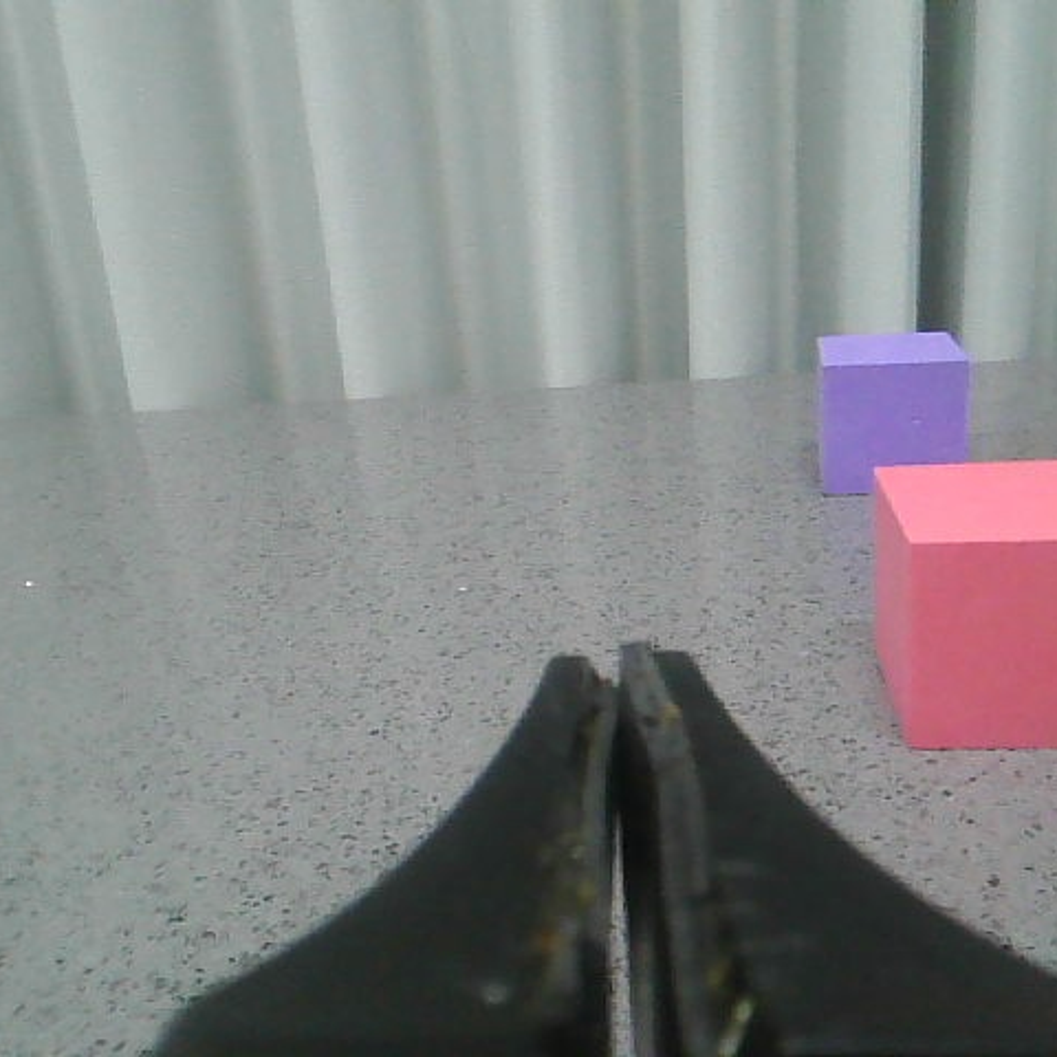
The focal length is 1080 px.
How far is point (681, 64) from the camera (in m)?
0.66
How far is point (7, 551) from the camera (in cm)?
48.8
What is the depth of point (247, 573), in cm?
44.3
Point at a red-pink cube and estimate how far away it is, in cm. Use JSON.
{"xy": [1016, 567], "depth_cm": 27.3}
